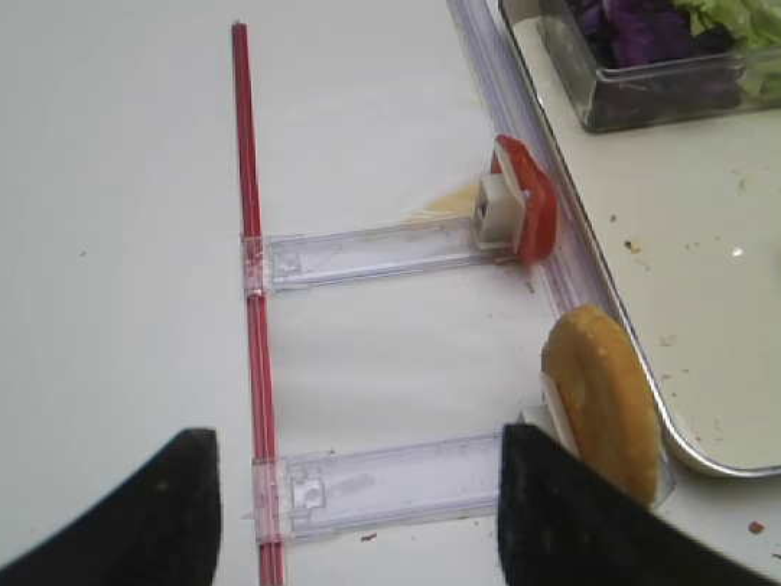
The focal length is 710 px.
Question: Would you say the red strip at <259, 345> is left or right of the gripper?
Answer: left

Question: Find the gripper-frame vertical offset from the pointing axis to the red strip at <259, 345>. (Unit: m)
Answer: 0.084 down

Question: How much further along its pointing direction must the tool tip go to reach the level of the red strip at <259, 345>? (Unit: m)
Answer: 0.244

